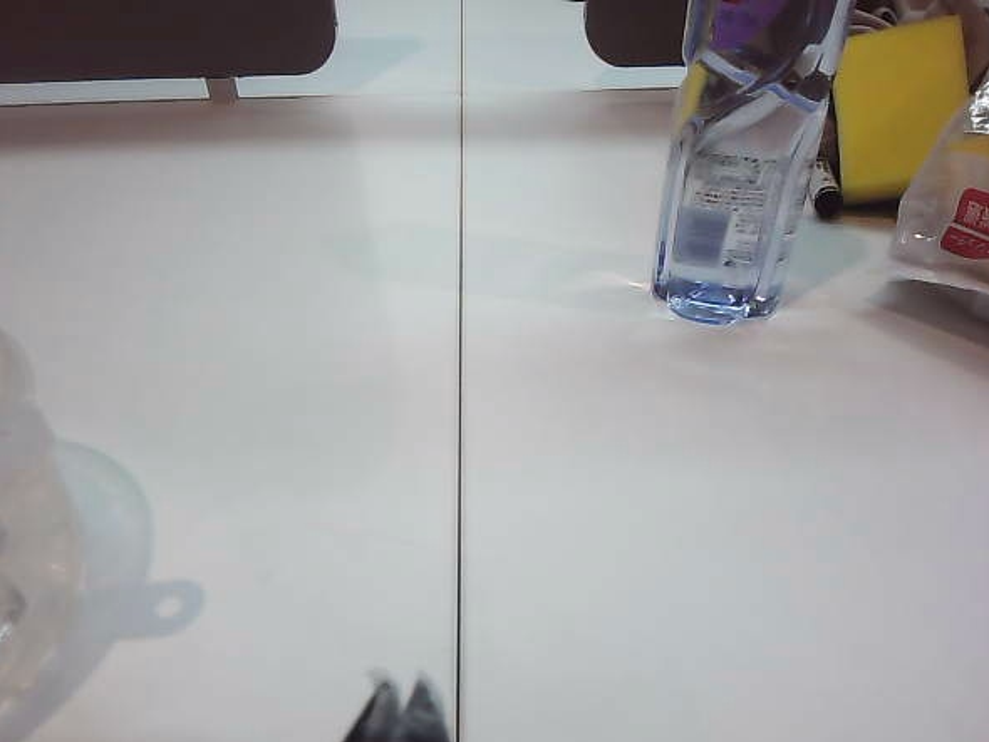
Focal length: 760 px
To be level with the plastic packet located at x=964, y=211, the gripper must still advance 0.275 m.
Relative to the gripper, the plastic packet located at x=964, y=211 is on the right.
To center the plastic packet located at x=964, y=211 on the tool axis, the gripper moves 0.219 m to the right and 0.024 m down.
